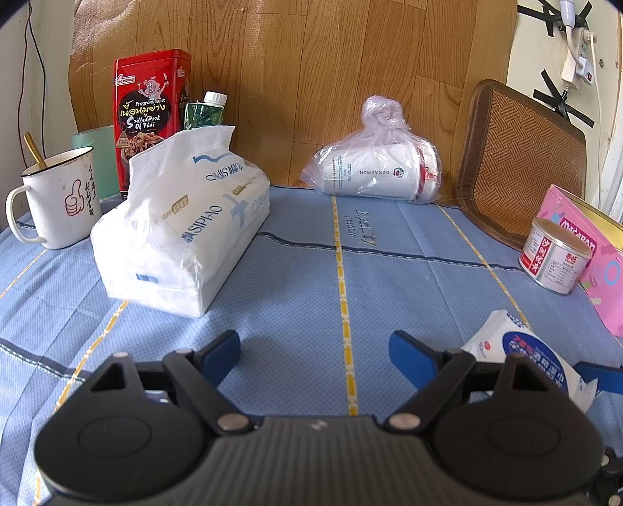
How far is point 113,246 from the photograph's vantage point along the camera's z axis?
14.2cm

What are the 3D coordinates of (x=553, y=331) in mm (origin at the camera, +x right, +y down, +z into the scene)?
(202, 54, 185)

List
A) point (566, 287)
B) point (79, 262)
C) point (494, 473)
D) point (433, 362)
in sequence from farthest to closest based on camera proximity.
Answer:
point (566, 287) → point (79, 262) → point (433, 362) → point (494, 473)

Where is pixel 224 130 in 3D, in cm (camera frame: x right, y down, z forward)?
(-8.4, -12.3, 22.9)

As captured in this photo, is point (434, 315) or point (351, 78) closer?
point (434, 315)

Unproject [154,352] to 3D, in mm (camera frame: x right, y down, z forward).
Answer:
(-91, 47, 138)

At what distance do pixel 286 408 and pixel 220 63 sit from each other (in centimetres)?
44.2

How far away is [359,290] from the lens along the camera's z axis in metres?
0.208

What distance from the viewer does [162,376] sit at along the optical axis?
0.080 metres

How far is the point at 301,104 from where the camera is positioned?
1.260 feet

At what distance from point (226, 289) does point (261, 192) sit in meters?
0.100

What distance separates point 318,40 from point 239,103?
15.2 cm

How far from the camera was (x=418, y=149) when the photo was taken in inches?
13.49

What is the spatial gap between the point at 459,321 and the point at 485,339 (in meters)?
0.036

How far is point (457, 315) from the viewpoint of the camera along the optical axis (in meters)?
0.196

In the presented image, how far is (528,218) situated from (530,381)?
491 mm

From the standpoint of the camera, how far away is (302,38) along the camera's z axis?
32.1 cm

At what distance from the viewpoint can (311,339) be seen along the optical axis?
165 millimetres

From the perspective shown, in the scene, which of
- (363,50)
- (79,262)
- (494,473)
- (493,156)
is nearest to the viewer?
(494,473)

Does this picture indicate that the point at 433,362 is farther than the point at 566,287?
No

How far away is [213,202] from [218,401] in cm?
15.5

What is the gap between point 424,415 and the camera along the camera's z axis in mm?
60

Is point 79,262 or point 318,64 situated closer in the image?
point 79,262
